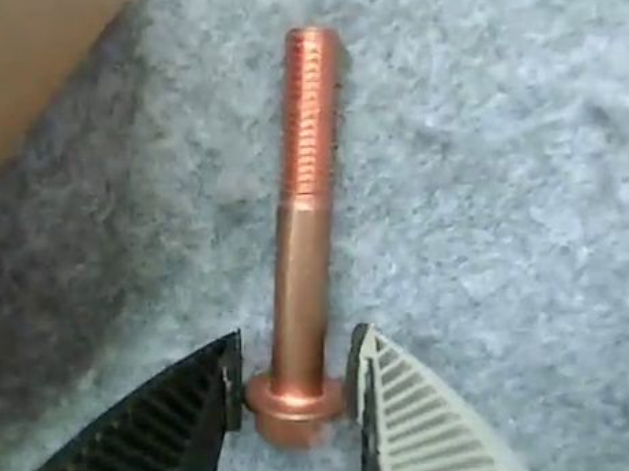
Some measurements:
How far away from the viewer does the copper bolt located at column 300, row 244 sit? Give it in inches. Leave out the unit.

4

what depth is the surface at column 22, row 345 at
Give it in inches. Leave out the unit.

5

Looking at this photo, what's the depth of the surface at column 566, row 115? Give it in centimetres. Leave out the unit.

11

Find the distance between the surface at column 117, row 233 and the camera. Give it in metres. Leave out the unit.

0.12

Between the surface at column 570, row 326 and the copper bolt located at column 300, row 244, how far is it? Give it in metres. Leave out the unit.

0.06

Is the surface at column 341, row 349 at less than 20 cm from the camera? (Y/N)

Y.

